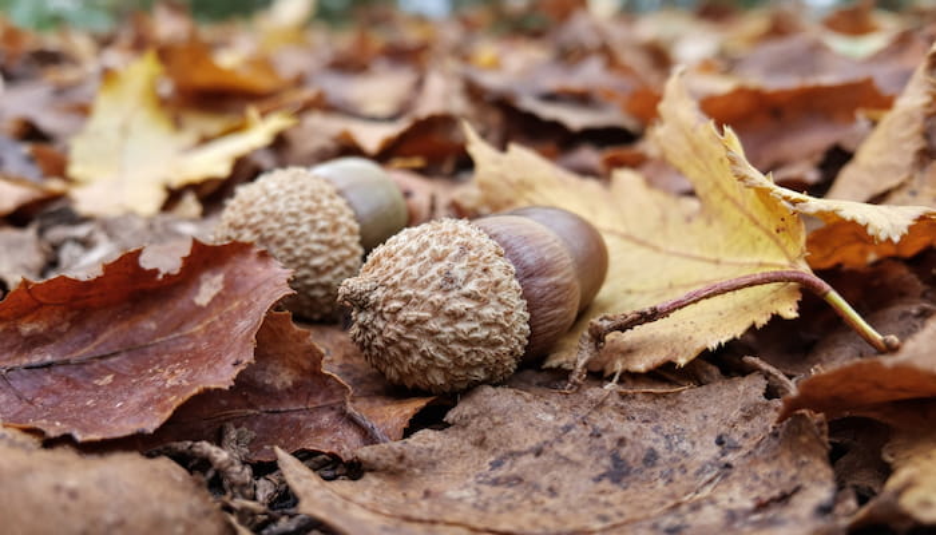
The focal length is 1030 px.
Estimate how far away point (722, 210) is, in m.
0.15
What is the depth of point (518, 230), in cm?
14.2
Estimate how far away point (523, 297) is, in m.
0.14
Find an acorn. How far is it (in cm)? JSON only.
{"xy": [472, 296], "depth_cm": 13.1}
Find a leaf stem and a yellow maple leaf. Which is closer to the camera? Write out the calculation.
Leaf stem: at (714, 290), depth ≈ 13.0 cm
Yellow maple leaf: at (663, 238), depth ≈ 15.5 cm
Depths: 13.0 < 15.5
Answer: leaf stem
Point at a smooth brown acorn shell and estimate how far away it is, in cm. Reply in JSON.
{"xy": [539, 276], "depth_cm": 13.8}
